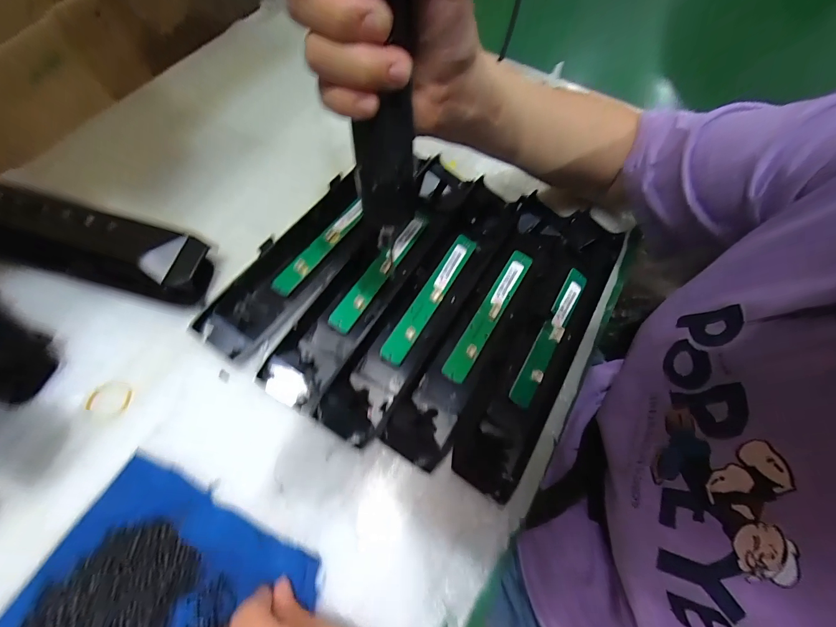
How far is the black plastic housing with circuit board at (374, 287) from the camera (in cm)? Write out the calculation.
Opposite edges: (447, 169), (277, 400)
True size ≈ 25.3 cm
Apparent size = √((447 - 277)² + (400 - 169)²) = 287 px
Focal length ≈ 370 px
Distance from the camera = focal length · true size / apparent size = 370 · 25.3 / 287 = 32.6 cm
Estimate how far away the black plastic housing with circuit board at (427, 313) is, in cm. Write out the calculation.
Opposite edges: (505, 202), (338, 435)
True size ≈ 25.3 cm
Apparent size = √((505 - 338)² + (435 - 202)²) = 287 px
Distance from the camera = focal length · true size / apparent size = 370 · 25.3 / 287 = 32.6 cm
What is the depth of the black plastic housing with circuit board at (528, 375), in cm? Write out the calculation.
Opposite edges: (592, 218), (470, 486)
True size ≈ 24.6 cm
Apparent size = √((592 - 470)² + (486 - 218)²) = 294 px
Distance from the camera = focal length · true size / apparent size = 370 · 24.6 / 294 = 31.0 cm
